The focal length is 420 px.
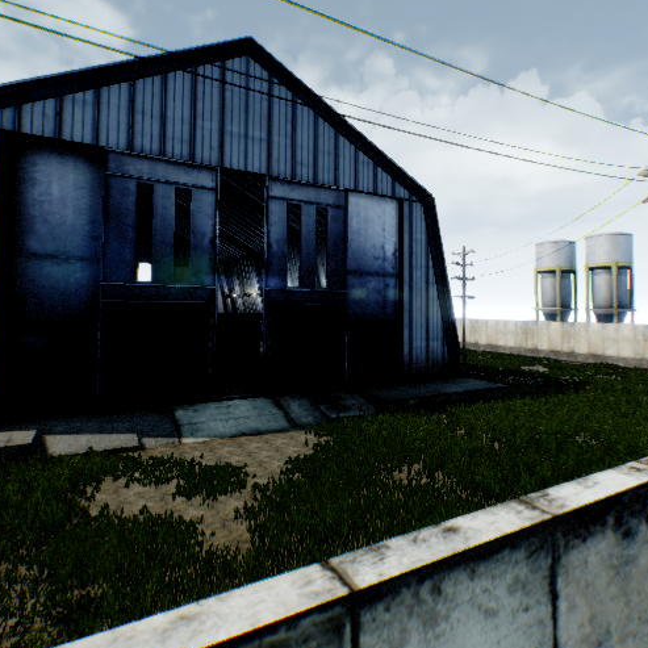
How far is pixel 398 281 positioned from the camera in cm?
2388

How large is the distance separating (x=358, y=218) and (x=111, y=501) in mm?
17101

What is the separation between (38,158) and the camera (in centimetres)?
1580

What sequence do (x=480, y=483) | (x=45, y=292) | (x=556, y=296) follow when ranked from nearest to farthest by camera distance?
(x=480, y=483)
(x=45, y=292)
(x=556, y=296)

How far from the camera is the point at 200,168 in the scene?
18.2 metres

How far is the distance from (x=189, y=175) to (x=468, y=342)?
134 ft

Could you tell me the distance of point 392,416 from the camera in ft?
61.2

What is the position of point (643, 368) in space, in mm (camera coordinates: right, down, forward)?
(25139, 3323, 33753)

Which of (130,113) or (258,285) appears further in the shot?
(258,285)

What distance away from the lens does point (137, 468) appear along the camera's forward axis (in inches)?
497

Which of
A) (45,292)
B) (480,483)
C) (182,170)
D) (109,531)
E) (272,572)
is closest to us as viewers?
(272,572)

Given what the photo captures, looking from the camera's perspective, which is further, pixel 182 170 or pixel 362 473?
pixel 182 170

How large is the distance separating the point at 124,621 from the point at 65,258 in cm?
1420

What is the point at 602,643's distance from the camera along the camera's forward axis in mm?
2441

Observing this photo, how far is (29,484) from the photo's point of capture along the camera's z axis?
1071 cm

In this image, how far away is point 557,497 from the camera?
2.41 m

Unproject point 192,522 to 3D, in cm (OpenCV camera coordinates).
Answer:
(-288, 428, 958)

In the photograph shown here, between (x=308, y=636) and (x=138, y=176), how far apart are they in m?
18.7

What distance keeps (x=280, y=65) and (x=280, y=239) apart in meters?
8.59

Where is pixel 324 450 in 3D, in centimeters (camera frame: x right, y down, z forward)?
(-1, 397, 1391)

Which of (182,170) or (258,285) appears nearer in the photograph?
(182,170)

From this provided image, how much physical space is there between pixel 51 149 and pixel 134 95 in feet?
13.1

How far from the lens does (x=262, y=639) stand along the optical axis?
1.45 meters
